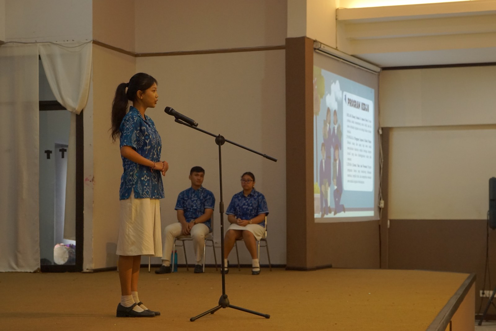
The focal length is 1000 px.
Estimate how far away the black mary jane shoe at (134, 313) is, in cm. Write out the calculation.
Opposite edges: (116, 314), (155, 314)
Physical size across the view ≈ 26.4 cm
Size in the image = 155 − 116 = 39 px
Distance = focal length × physical size / size in the image = 1000 × 26.4 / 39 = 676.9 cm
